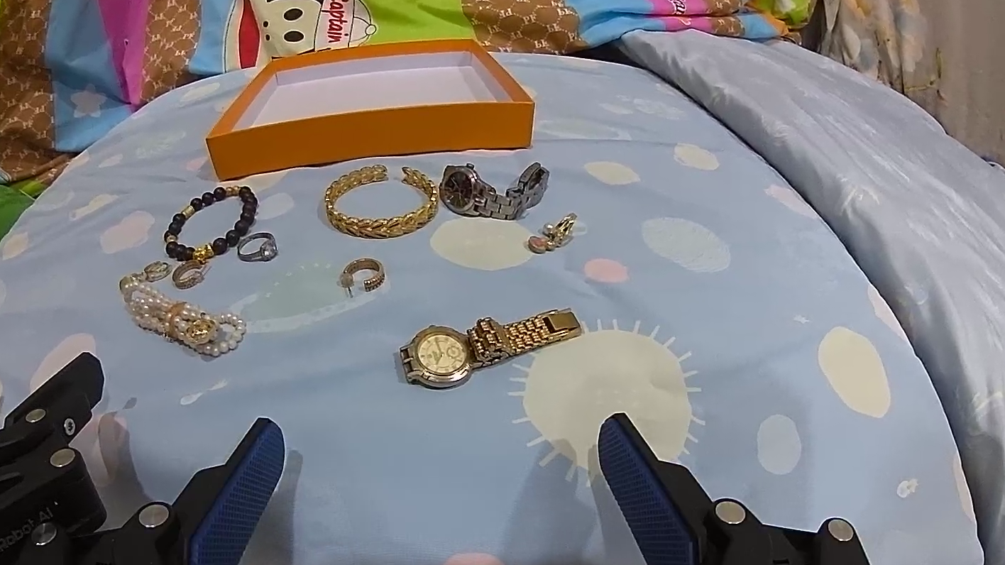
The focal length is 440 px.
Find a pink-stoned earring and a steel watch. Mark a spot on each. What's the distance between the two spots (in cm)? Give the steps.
Pink-stoned earring: at (553, 235), depth ≈ 20.1 cm
Steel watch: at (493, 192), depth ≈ 21.0 cm
Gap in the image plane ≈ 3.5 cm
Depth gap = 21.0 − 20.1 = 0.9 cm
Distance = √(gap in the image plane² + depth gap²) = √(3.5² + 0.9²) = 3.6 cm
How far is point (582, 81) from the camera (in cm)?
37.7
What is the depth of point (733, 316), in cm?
16.3
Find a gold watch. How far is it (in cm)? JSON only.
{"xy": [482, 348], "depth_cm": 15.0}
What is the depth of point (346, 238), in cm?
20.7
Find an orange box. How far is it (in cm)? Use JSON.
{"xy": [369, 143], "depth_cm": 25.2}
